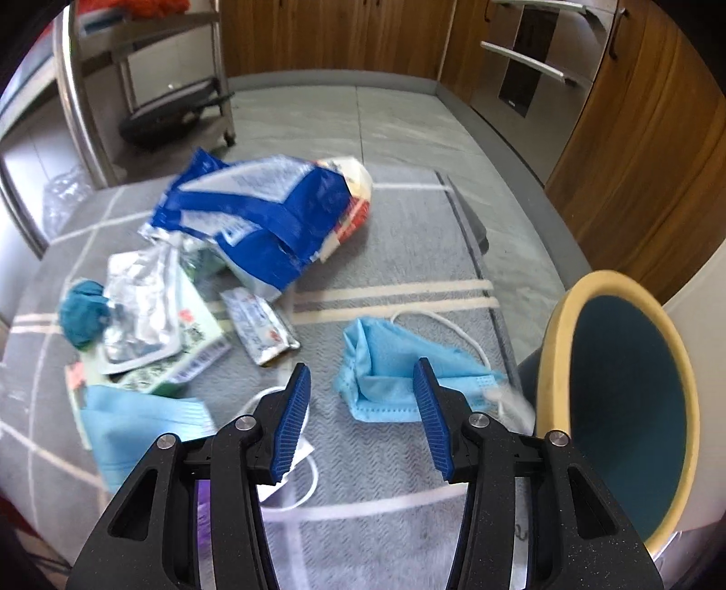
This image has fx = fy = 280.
Input: In terms of depth, which comes first from the camera: the spot at pixel (447, 79) or the blue face mask at (386, 377)?
Output: blue face mask at (386, 377)
Input: Does the spot at pixel (334, 109) or the spot at pixel (212, 339) sit farther from the camera?
Output: spot at pixel (334, 109)
Input: Need depth of the spot at pixel (439, 390) from the camera. Answer in cm. Just the number.
Output: 9.3
